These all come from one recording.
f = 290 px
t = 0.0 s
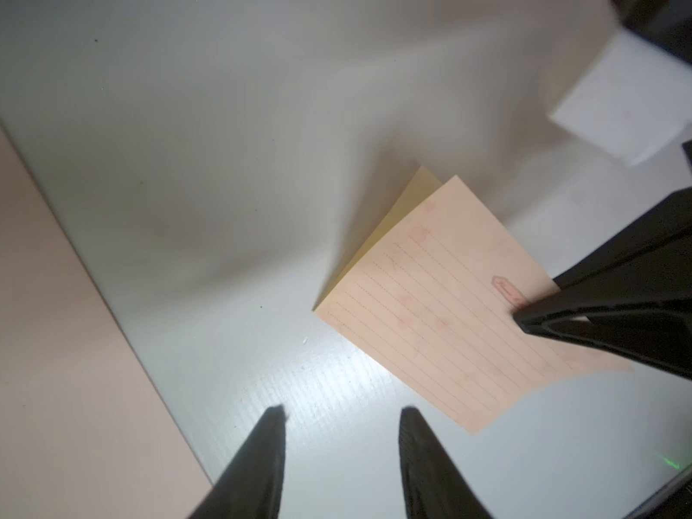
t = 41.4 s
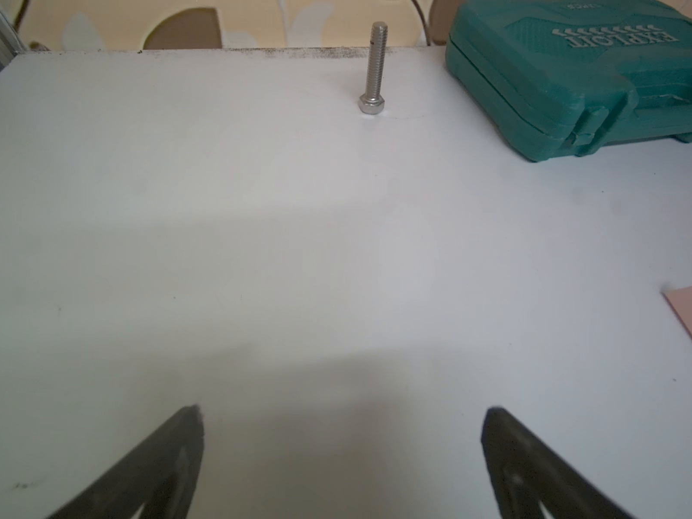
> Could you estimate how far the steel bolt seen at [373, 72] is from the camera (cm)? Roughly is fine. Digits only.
25
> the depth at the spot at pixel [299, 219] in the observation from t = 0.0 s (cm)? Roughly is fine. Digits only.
16
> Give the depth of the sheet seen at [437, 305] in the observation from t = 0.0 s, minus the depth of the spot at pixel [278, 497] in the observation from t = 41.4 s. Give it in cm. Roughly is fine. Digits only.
5
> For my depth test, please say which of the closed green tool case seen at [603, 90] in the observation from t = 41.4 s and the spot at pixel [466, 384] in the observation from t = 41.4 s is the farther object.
closed green tool case seen at [603, 90] in the observation from t = 41.4 s
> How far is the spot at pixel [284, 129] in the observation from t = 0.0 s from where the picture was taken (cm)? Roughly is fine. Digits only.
16
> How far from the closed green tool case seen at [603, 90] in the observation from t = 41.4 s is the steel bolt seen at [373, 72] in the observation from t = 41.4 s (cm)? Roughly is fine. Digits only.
17
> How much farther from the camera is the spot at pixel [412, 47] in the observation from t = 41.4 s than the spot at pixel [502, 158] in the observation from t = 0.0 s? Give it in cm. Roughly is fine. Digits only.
21
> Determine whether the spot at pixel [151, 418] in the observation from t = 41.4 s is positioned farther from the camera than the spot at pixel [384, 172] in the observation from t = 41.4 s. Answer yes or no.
no
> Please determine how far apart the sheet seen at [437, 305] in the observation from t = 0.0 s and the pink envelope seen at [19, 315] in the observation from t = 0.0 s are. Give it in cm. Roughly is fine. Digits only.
21
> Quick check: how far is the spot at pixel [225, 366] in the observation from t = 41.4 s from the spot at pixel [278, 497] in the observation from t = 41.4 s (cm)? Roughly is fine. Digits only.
6
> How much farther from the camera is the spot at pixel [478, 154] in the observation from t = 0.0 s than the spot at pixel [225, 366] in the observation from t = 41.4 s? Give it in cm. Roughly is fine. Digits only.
4
